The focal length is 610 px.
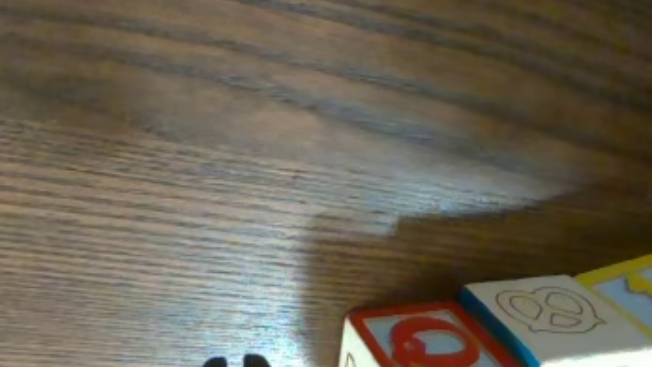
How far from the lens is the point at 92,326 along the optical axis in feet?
0.41

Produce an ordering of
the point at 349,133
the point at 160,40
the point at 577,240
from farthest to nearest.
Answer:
the point at 577,240 > the point at 349,133 > the point at 160,40

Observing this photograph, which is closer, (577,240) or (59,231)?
(59,231)

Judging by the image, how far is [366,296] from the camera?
0.15 metres

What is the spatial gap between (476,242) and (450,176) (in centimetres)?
2.0

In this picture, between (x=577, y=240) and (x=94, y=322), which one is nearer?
(x=94, y=322)

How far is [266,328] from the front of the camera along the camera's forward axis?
0.463 ft

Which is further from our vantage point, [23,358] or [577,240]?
[577,240]

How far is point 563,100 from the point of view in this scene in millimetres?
145

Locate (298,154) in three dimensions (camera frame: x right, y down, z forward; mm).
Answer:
(-6, -6, 127)

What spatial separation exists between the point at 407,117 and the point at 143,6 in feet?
0.20

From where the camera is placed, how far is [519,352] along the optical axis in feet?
0.45

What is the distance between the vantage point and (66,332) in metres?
0.12

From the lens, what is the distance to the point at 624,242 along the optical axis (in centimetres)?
17.0

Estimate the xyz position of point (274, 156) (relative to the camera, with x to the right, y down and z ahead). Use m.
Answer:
(-0.011, -0.006, 0.125)

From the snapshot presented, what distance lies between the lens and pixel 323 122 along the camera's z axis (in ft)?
0.41

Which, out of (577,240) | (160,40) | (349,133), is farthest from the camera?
(577,240)

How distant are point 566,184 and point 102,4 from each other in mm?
114

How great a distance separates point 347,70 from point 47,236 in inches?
2.69

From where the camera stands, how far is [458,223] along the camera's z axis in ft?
0.49

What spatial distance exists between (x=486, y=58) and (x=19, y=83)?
0.09 meters

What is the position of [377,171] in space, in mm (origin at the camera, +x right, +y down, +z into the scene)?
(11, -3, 135)
